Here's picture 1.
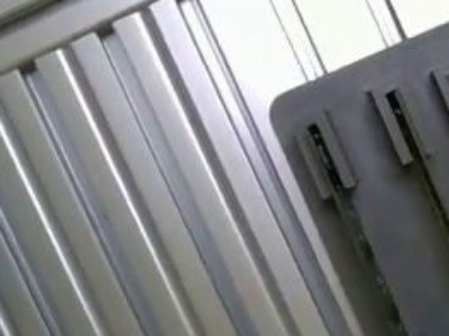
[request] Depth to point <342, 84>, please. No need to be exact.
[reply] ~12 inches.
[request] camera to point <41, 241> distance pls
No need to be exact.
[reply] ~13 inches.
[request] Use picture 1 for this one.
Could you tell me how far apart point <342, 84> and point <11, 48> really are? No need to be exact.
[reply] ~6 inches.
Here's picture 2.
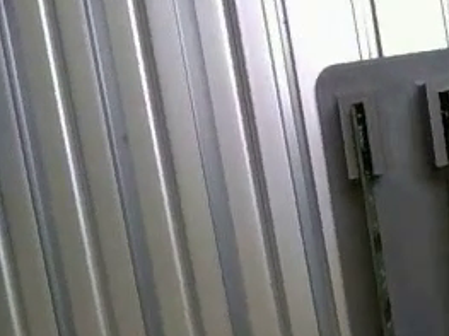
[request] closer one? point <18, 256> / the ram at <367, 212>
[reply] The ram at <367, 212>.
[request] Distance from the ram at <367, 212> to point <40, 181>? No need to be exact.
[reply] ~6 inches.
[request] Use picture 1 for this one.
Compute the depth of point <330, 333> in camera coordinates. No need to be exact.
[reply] ~12 inches.
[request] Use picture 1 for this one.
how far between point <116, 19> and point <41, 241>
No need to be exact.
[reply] ~4 inches.
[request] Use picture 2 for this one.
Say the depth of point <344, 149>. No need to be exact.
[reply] ~12 inches.
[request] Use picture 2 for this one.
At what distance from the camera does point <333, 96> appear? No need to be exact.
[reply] ~12 inches.
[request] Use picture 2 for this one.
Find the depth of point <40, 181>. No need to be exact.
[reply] ~13 inches.
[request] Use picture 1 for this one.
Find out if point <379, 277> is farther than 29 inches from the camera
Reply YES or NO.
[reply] NO.
